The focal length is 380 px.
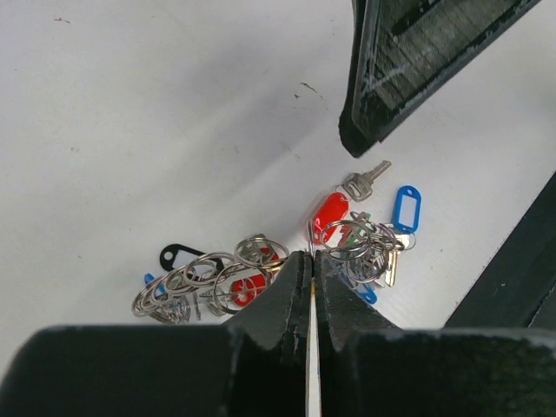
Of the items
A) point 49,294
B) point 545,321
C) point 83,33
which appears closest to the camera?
point 49,294

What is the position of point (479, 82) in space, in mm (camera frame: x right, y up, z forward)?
(217, 135, 384)

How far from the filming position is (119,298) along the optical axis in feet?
0.932

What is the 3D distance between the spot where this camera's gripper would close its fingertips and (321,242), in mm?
165

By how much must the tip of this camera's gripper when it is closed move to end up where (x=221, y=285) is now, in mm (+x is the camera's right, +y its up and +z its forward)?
(-57, -38, 143)

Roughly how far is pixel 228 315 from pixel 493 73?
0.370 metres

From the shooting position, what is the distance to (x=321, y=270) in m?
0.115

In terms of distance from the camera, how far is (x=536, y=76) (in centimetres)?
39.7

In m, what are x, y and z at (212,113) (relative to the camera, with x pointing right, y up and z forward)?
(-0.056, 0.082, 0.336)

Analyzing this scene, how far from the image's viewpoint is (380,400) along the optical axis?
29 millimetres

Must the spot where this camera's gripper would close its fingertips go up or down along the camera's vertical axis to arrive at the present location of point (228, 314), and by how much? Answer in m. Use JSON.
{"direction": "down", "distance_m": 0.060}

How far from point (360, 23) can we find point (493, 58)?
0.352 meters

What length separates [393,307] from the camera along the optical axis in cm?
30.4

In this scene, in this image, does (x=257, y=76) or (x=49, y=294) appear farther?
(x=257, y=76)

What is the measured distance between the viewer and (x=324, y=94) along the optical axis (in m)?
0.354

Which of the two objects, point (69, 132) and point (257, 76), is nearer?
point (69, 132)

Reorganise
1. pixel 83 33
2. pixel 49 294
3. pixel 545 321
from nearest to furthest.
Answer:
pixel 49 294 → pixel 545 321 → pixel 83 33

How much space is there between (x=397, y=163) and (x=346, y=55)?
0.122 metres

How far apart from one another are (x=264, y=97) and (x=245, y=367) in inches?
13.00

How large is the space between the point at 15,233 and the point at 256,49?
0.249 meters

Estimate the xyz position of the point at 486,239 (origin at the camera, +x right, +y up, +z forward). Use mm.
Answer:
(194, -29, 331)

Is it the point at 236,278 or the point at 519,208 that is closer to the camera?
the point at 236,278

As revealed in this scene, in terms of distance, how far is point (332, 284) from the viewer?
0.103 metres

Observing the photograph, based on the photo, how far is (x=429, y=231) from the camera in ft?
1.074

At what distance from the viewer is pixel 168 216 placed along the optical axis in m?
0.305

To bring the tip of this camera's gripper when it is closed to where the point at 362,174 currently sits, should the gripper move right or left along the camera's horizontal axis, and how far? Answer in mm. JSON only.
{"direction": "right", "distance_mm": 62}

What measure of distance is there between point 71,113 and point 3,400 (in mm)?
334
